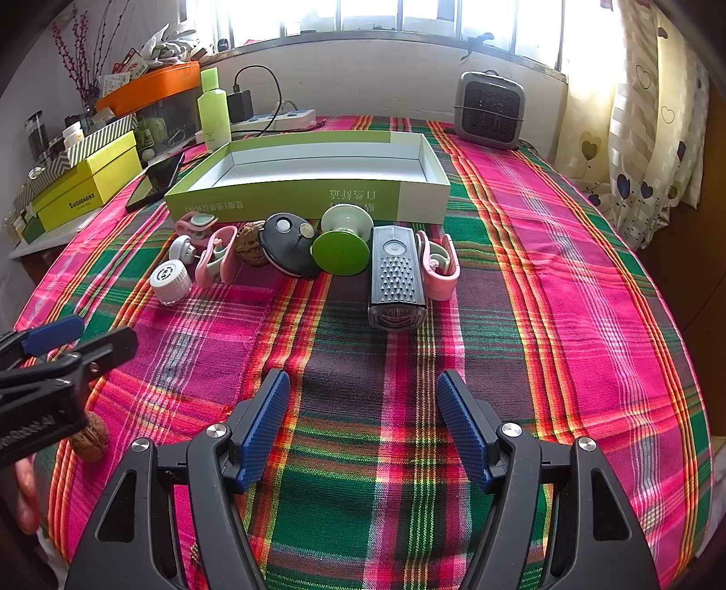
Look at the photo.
Prompt: Which of the spot at pixel <457, 226> and the spot at pixel <338, 83> is at the front, depth-wise? Tell me briefly.
Response: The spot at pixel <457, 226>, I think.

Prompt: Need the camera-distance difference: the small heater @ <489, 111> minus the green spool @ <342, 248>. Give it in inches. Tell me briefly.
Response: 7.2 inches.

Prompt: Which one is deeper in the image, the spot at pixel <523, 389> or the walnut @ <252, 243>? Tell me briefly.
Response: That's the walnut @ <252, 243>.

Prompt: What's the additional depth of the open green box @ <308, 200> compared with the grey bike light @ <396, 277>? Give it in inches. Tell me briefly.
Response: Roughly 2.4 inches.

Prompt: How far is the spot at pixel <242, 501> from me, looking through this camera? Give it in inches. Tell me briefly.
Response: About 3.3 inches from the camera.

Prompt: Checking: how far is the spot at pixel <504, 226> from my camera right now? Give it in inches. Tell me briefly.
Response: 8.3 inches.

Prompt: Find the distance between the open green box @ <308, 200> and the small heater @ <489, 111>. Give it in inches. Tell me briefly.
Response: I'd say 14.5 inches.

